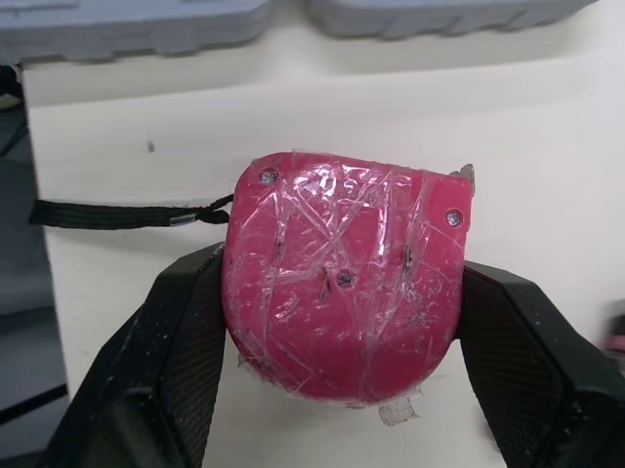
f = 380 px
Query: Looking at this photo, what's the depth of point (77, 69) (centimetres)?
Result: 11.5 cm
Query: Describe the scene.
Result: A pink, rounded object sits between two black gripper fingers above a white surface. A black cord extends from its left side. Grey plastic items are partly visible along the top edge.
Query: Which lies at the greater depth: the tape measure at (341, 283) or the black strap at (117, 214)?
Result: the black strap
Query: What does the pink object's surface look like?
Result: It is shiny and covered with crisscrossing, wrinkled strips of clear tape.
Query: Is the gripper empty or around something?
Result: Around something
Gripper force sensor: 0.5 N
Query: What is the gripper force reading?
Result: The gripper force sensor reads 0.5 N.
